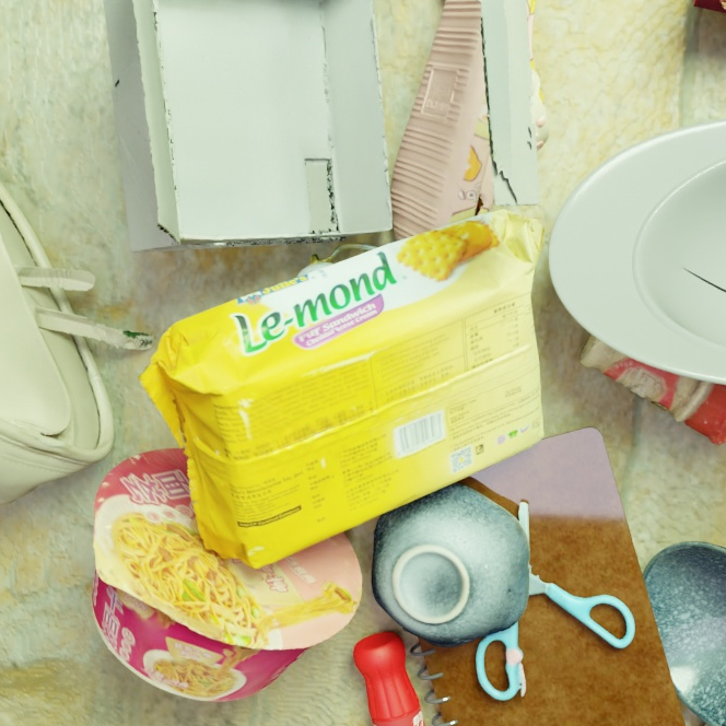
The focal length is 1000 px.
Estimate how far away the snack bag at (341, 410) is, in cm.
58.5
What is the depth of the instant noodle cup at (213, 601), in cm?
64.6
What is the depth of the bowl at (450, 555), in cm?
64.1
